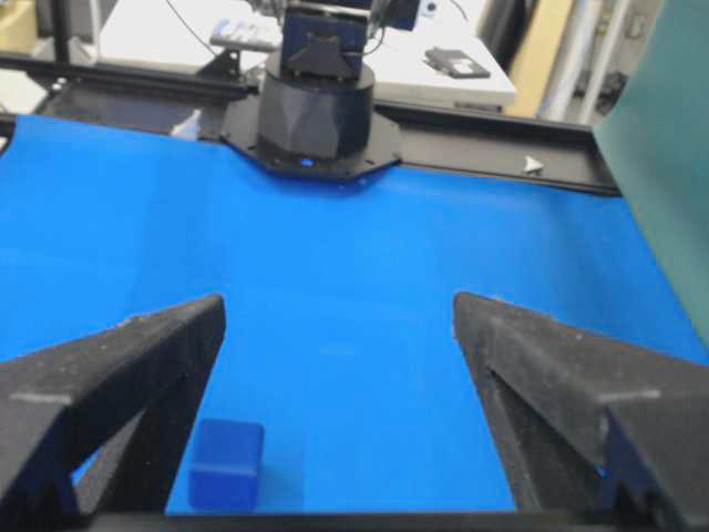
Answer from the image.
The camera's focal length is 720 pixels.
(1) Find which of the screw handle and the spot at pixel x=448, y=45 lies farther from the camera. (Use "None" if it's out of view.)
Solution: None
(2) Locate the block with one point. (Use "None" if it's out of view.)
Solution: x=226, y=463
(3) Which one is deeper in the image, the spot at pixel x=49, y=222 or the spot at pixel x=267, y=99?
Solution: The spot at pixel x=267, y=99.
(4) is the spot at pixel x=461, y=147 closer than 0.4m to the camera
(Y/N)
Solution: N.
